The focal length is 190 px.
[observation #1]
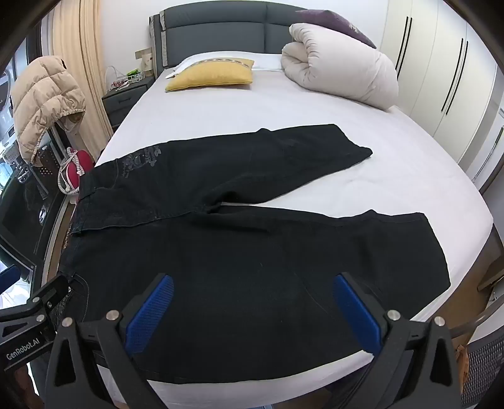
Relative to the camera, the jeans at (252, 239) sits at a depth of 0.255 meters.
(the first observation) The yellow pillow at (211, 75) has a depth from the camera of 0.662 meters.
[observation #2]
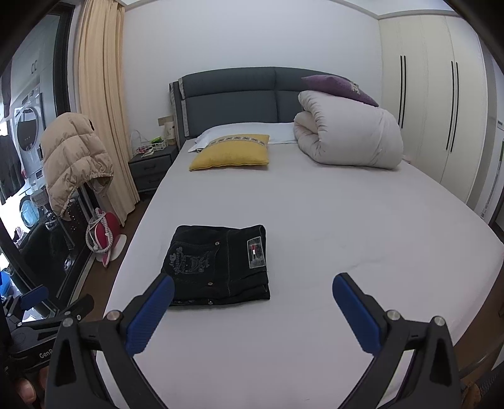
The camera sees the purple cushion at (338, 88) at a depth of 0.881 meters.
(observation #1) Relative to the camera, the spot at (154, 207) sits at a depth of 0.282 meters.
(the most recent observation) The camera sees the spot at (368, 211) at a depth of 0.681 meters.
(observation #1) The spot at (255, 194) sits 0.305 meters from the camera.
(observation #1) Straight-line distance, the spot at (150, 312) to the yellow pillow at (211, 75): 0.896 meters.
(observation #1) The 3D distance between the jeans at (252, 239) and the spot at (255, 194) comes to 0.083 meters.
